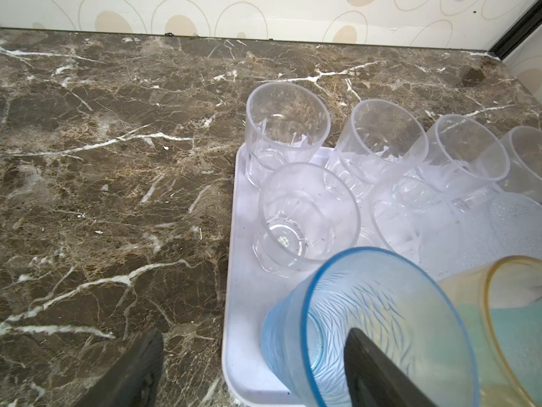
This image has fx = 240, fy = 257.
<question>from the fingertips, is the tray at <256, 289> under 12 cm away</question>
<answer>no</answer>
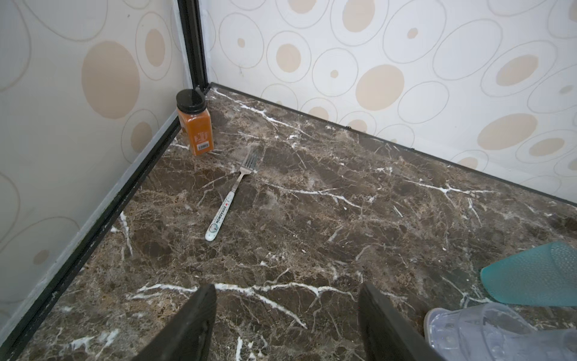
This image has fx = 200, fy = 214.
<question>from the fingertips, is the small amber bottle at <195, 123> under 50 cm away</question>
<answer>yes</answer>
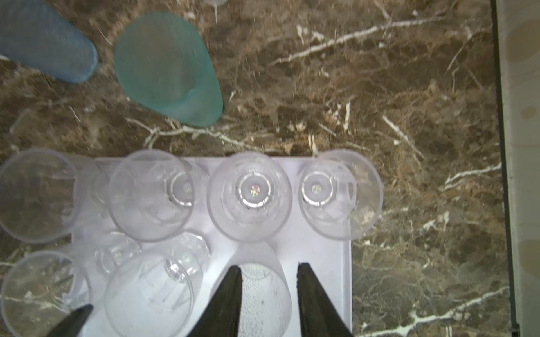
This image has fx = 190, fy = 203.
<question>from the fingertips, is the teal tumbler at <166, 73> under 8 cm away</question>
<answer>no</answer>
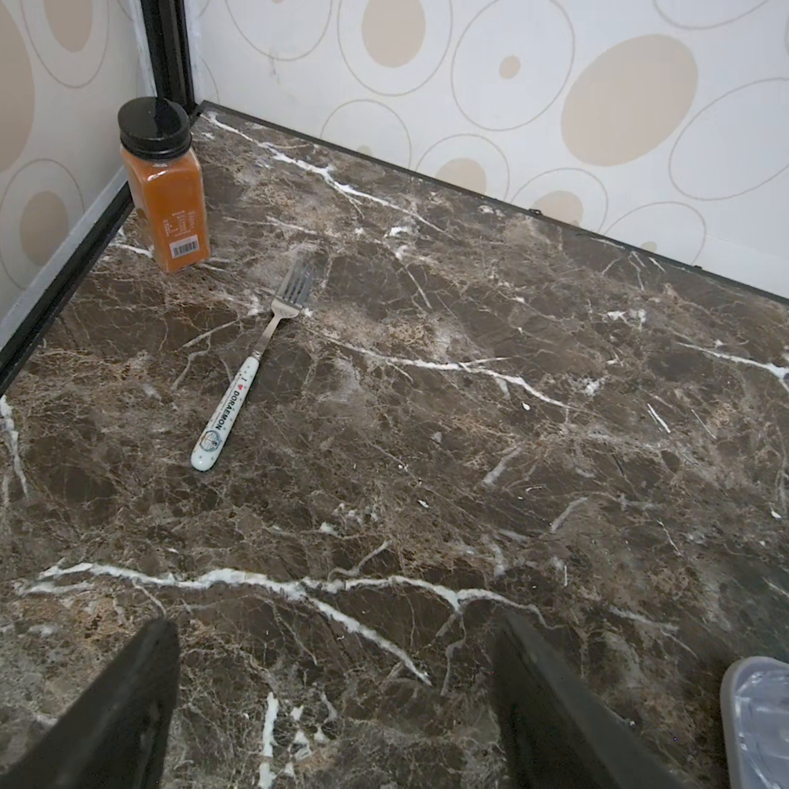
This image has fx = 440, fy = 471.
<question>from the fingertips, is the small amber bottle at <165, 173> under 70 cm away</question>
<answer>yes</answer>
